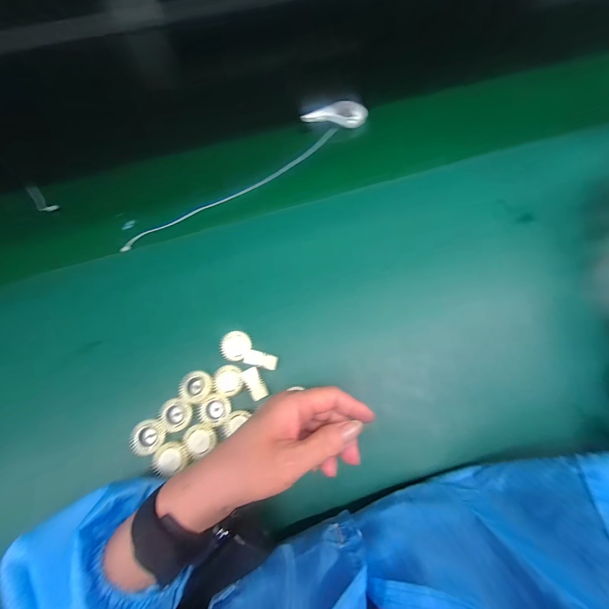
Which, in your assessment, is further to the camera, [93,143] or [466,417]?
[93,143]

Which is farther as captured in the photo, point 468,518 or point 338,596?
point 468,518

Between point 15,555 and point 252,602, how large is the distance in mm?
176

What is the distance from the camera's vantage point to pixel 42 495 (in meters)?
0.50

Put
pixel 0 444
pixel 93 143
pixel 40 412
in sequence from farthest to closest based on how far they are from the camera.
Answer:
pixel 93 143
pixel 40 412
pixel 0 444

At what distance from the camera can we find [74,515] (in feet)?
0.70

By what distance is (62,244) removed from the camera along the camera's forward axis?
714 mm

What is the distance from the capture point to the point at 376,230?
0.58 meters

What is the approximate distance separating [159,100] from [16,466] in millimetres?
989

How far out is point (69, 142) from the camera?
2.541 ft

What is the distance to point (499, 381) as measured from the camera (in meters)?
0.47

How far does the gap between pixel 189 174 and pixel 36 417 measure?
0.83m

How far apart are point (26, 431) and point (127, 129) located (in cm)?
85.7

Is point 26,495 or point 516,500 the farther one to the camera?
point 26,495

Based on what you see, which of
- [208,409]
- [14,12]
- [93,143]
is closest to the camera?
[208,409]

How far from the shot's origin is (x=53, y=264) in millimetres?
668

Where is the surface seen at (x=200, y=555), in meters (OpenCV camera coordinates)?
(-0.075, 0.180, 0.207)

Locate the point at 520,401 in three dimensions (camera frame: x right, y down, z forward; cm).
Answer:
(33.1, 14.9, 44.2)

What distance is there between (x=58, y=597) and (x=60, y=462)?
48.7cm

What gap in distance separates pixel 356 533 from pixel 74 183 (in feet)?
3.28

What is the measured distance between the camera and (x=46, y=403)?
0.56m

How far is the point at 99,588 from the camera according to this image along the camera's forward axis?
0.631 ft

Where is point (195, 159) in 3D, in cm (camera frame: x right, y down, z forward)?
(-38.2, -50.8, 101.0)
